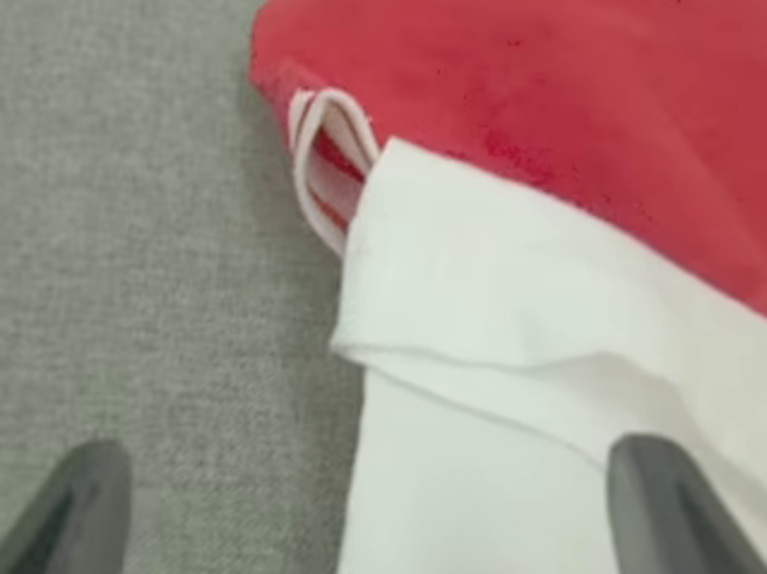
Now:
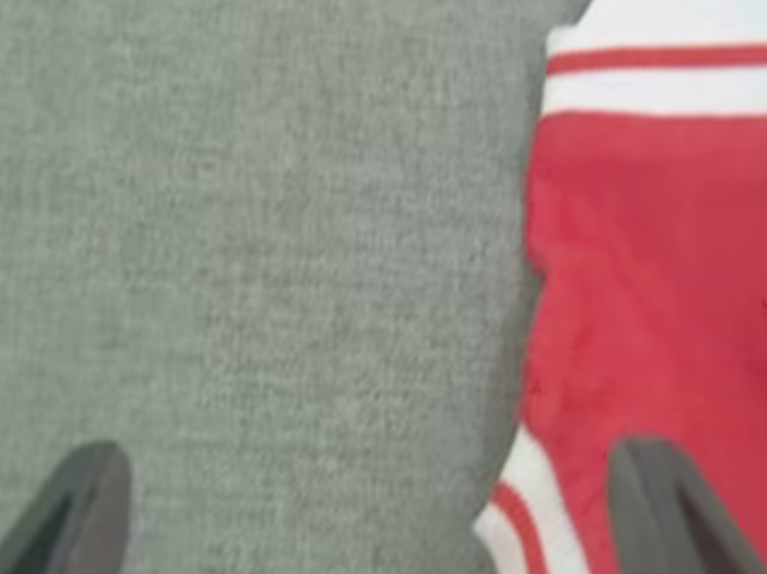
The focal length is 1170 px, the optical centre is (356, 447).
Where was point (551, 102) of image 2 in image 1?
moved
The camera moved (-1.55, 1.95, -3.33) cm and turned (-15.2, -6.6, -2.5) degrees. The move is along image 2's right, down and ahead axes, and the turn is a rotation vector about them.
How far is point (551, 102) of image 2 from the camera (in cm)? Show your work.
Match in image 1: it moved, so can't triangulate
Estimated depth ≈ 19.6 cm
